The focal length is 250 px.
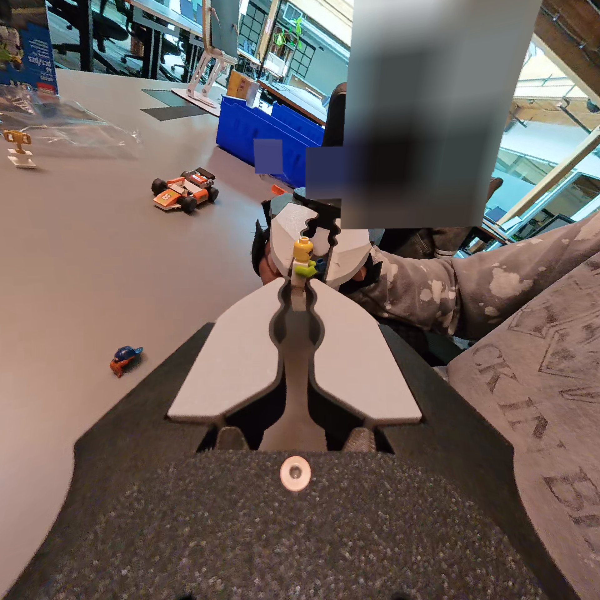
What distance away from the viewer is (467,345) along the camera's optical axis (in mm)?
631

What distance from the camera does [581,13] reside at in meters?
3.407

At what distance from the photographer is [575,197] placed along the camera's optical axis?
4532 mm

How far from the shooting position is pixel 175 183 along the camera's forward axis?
1.159ft

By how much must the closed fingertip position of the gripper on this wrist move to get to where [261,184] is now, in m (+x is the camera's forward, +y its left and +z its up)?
(0.430, 0.086, 0.255)

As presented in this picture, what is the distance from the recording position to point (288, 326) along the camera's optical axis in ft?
0.930

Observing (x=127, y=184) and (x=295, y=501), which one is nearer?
(x=295, y=501)

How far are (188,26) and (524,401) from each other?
4.249m

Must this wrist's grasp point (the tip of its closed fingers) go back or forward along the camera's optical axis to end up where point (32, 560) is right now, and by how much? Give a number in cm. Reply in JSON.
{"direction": "back", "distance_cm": 10.3}

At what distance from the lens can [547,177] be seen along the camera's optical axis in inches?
170.39

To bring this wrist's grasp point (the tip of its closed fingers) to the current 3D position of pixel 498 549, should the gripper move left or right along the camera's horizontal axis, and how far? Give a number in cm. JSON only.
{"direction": "right", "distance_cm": 3.3}

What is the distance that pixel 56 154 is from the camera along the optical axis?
0.305 metres

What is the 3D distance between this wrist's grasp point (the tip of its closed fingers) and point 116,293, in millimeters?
170

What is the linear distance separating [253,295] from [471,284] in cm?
34.8

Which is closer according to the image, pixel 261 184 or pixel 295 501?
pixel 295 501

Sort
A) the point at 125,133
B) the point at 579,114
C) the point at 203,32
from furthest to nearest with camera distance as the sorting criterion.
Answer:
1. the point at 579,114
2. the point at 203,32
3. the point at 125,133

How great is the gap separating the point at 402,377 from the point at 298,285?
0.075 m

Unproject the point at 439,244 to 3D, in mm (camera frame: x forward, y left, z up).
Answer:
(812, -449, 180)

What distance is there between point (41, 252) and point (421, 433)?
29.4 cm

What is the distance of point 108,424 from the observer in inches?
2.37

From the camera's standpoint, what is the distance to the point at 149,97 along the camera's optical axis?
668mm

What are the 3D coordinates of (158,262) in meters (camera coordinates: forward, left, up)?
(0.261, 0.147, 0.039)

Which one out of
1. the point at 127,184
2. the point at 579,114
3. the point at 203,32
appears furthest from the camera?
the point at 579,114

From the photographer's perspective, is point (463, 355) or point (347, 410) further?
point (463, 355)

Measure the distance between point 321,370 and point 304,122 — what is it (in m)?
1.226

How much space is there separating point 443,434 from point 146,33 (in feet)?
14.236

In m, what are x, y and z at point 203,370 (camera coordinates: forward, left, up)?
(0.075, 0.029, -0.021)
